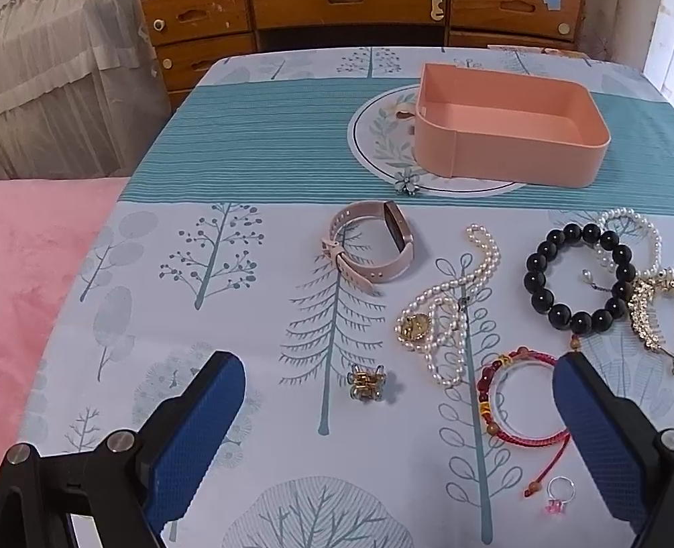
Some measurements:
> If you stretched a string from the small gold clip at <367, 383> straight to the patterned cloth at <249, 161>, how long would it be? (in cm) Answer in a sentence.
That's roughly 25.3 cm.
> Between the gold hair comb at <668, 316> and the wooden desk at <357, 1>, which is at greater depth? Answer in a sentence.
It would be the wooden desk.
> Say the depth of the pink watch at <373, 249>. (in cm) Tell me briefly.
Looks like 30.1 cm.
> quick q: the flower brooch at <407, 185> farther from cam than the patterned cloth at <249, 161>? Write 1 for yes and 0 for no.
0
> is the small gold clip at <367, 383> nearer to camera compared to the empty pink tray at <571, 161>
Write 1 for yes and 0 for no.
1
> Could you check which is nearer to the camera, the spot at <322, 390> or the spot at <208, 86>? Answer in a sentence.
That would be the spot at <322, 390>.
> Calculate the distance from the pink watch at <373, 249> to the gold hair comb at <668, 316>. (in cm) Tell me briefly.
About 22.9 cm.
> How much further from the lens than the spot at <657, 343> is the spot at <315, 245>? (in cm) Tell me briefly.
Looks like 9.7 cm.
